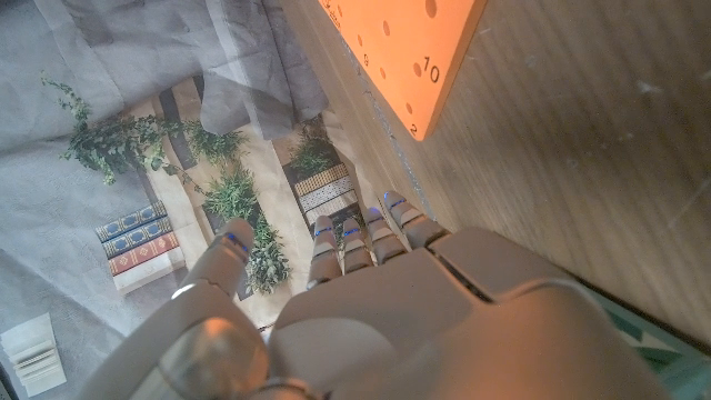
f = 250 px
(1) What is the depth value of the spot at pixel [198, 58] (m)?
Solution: 0.559 metres.
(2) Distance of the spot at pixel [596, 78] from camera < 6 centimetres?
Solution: No.
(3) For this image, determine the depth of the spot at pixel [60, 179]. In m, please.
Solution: 0.505 metres.
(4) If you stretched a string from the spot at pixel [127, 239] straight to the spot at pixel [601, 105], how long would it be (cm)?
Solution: 70.3 centimetres.
